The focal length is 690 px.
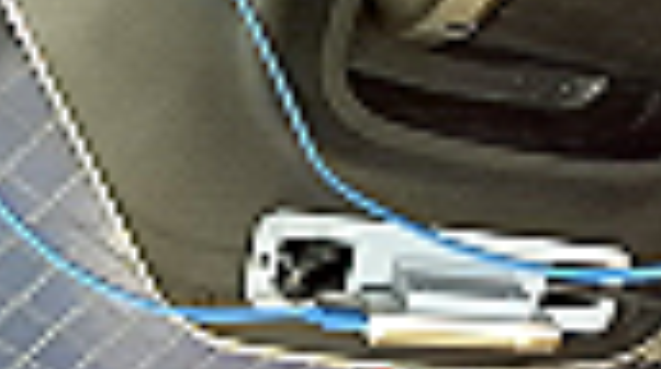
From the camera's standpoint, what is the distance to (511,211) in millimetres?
377

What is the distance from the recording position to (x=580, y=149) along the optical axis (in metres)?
0.365

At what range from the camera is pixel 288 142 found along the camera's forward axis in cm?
33.1

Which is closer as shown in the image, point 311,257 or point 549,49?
point 549,49

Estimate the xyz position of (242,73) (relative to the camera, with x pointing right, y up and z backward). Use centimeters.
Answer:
(-4.1, 5.1, -31.3)

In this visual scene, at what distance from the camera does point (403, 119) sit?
331mm

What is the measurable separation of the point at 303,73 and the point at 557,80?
0.168 metres

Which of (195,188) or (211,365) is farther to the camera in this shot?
(211,365)

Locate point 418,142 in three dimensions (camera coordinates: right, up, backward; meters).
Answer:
(0.041, 0.020, -0.325)

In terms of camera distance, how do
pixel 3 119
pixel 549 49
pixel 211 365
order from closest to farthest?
pixel 549 49 < pixel 3 119 < pixel 211 365

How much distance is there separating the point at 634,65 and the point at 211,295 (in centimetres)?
22.0

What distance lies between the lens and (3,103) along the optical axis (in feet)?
1.939

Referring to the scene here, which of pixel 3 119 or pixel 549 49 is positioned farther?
pixel 3 119

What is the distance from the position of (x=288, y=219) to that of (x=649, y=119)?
0.685ft

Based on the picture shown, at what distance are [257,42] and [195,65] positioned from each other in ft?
0.114

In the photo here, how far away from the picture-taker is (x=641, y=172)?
14.24 inches

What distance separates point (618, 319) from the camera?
1.393 ft

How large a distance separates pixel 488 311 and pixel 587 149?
100 millimetres

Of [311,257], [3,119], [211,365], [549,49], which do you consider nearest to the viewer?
[549,49]

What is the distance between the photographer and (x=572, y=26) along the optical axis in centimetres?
26.4

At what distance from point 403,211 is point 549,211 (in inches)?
3.43

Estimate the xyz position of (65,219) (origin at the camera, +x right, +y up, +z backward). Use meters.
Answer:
(-0.256, -0.033, -0.649)

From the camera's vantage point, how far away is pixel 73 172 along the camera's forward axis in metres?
0.632
